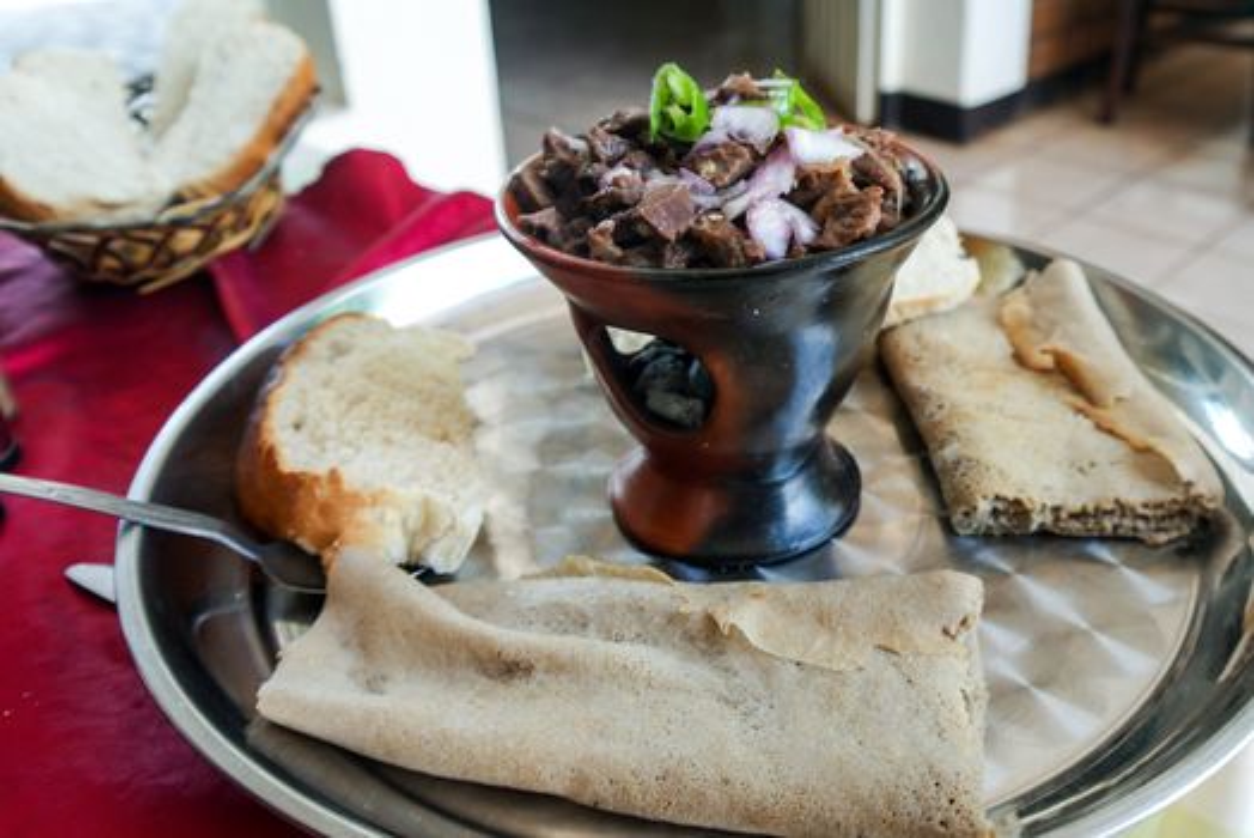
Q1. For my lab report, what is the width of the black clay pot at (750,374)?
A) 0.15 m
B) 0.23 m
A1. A

Q2. Find the true width of the injera flatbread roll at (1046,420).
A) 0.05 m
B) 0.09 m
C) 0.18 m
A2. B

Q3. distance camera the injera flatbread roll at (1046,420)
A) 0.39 m
B) 0.64 m
A3. B

